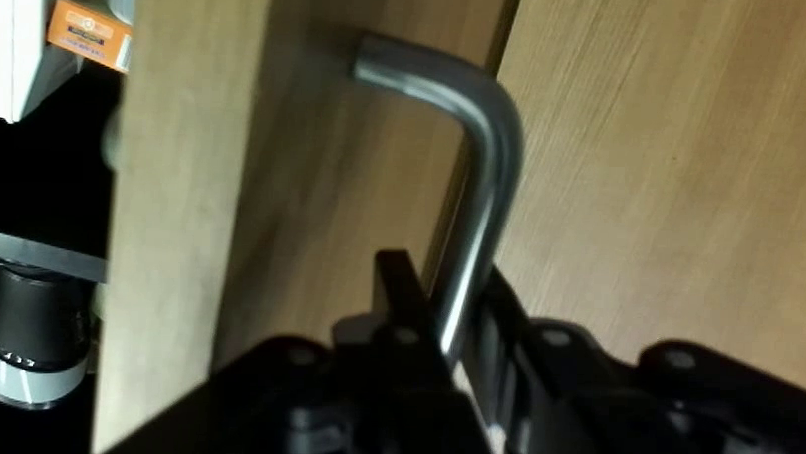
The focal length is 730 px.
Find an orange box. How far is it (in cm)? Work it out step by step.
Location: (91, 34)
Edges: (83, 56), (104, 5)
Apparent size = √((104 − 83)² + (56 − 5)²) = 55 px
True size ≈ 4.6 cm
Depth = focal length × true size ÷ apparent size = 730 × 4.6 ÷ 55 = 61.1 cm
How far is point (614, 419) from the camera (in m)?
0.10
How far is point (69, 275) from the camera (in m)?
0.71
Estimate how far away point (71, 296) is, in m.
0.72
